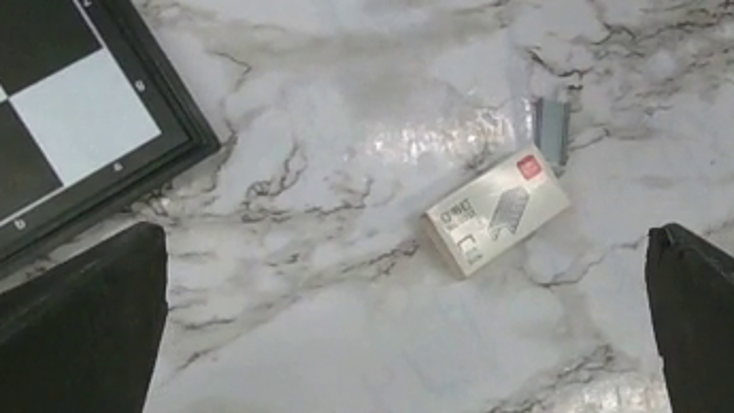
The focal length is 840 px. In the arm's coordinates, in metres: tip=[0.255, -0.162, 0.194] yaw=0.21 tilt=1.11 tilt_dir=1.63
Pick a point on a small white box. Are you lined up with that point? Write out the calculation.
Small white box: at (515, 196)
Where the gripper would land if it went straight down: (292, 281)
Gap right in the picture ≈ 0.084 m
Gap up in the picture ≈ 0.033 m
Picture right, in the arm's axes = (cos(yaw), sin(yaw)) = (cos(0.21), sin(0.21)) = (0.978, 0.208)
Picture up, in the arm's axes = (-sin(yaw), cos(yaw)) = (-0.208, 0.978)
Move = gap right × picture right + gap up × picture up = 0.084 × (0.978, 0.208) + 0.033 × (-0.208, 0.978) = (0.075, 0.050) m
Goal = tip + move = (0.255, -0.162) + (0.075, 0.050) = (0.330, -0.112) m
Length of the move = √(0.075² + 0.050²) = 0.090 m
Lined up (within 0.02 m)? 0.090 ≥ 0.02, so no
